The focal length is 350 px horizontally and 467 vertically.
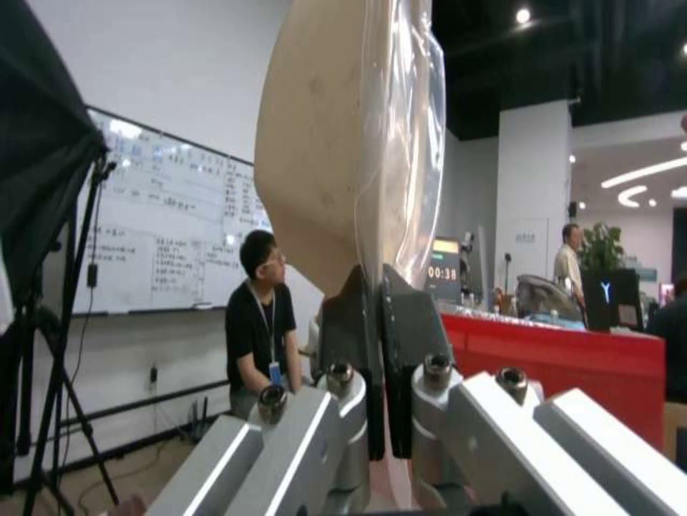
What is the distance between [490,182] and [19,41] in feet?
17.981

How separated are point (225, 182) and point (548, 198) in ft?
14.462

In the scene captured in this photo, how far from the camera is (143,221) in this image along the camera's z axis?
2.177 meters

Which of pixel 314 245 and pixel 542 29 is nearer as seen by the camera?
pixel 314 245

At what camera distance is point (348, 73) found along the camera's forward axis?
0.137 meters

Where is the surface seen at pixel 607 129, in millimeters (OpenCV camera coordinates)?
(3843, -1425, 4976)

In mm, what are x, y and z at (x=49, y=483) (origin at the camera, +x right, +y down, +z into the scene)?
(-1615, 919, 1891)

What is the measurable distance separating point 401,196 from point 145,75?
259.2 cm

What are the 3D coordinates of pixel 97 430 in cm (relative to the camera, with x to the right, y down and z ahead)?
(-157.0, 81.5, 220.2)

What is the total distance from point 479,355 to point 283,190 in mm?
198

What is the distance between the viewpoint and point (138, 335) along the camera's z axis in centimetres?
238.0

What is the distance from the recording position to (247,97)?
2832 millimetres

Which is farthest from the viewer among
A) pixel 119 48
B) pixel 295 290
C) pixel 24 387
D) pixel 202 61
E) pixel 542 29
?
pixel 542 29

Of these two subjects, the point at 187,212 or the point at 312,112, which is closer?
the point at 312,112

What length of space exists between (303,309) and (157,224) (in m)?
1.347

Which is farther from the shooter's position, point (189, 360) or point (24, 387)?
point (189, 360)

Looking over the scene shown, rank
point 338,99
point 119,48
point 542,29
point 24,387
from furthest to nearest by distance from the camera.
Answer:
point 542,29 > point 119,48 > point 24,387 > point 338,99

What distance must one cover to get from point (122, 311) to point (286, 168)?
2.350 meters

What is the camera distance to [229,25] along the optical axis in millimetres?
2701

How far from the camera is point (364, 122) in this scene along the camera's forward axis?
0.419 feet

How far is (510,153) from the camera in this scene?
514.5 cm

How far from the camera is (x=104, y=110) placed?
6.530 feet

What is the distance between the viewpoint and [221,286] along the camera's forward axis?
8.676ft
